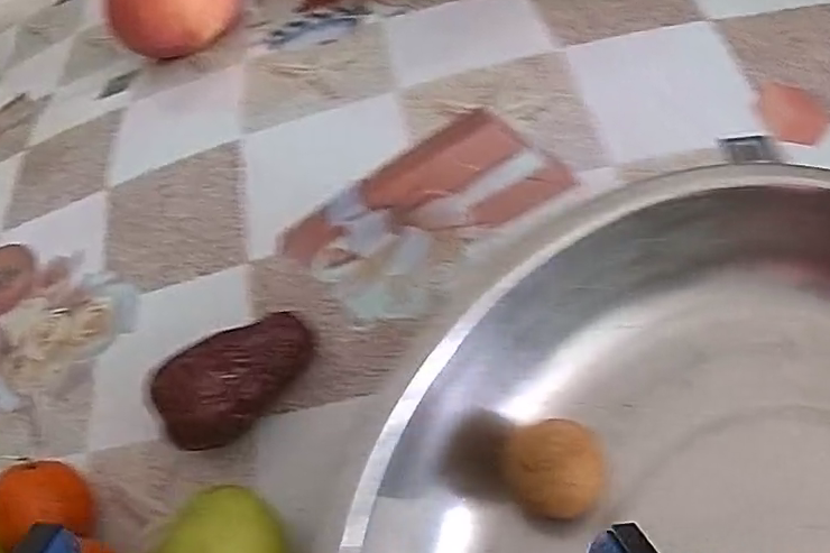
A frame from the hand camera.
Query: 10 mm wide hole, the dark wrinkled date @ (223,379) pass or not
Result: no
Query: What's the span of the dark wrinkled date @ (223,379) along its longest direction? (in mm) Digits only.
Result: 52
